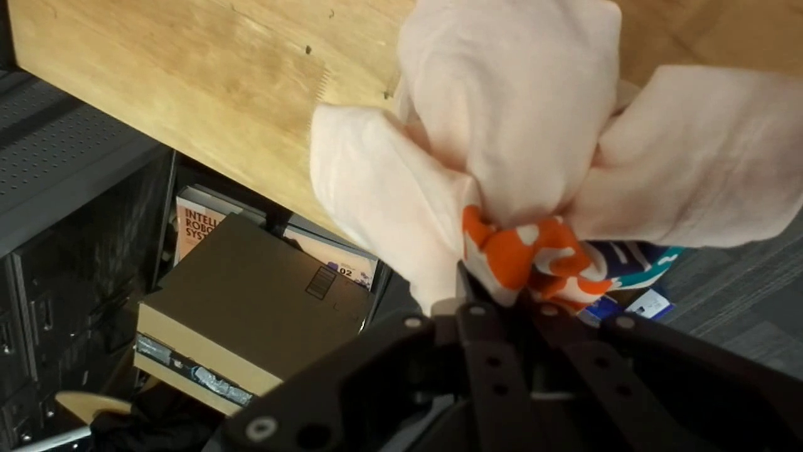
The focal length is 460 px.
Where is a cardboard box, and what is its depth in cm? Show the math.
Location: (252, 311)
Opposite edges: (202, 401), (290, 246)
Apparent span = √((290 − 202)² + (401 − 246)²) = 178 px
Actual span ≈ 32.3 cm
Depth = focal length × actual span ÷ apparent span = 460 × 32.3 ÷ 178 = 83.5 cm
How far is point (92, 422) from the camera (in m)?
1.06
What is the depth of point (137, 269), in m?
1.62
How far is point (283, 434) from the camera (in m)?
0.08
